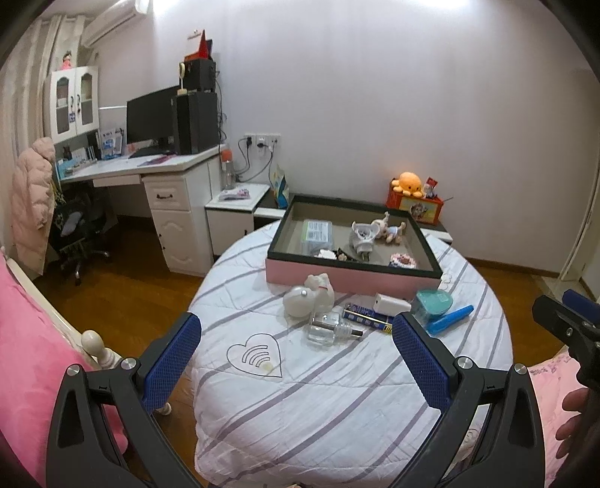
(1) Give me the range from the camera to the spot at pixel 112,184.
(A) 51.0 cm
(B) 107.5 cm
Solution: B
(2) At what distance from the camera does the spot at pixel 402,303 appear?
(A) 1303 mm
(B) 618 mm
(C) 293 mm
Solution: C
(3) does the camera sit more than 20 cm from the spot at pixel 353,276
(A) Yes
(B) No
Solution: A
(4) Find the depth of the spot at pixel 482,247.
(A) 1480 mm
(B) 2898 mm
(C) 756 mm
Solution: A
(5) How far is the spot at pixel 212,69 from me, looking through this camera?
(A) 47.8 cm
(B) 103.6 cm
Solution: B
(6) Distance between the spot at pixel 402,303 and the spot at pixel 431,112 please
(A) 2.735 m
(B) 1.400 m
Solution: B
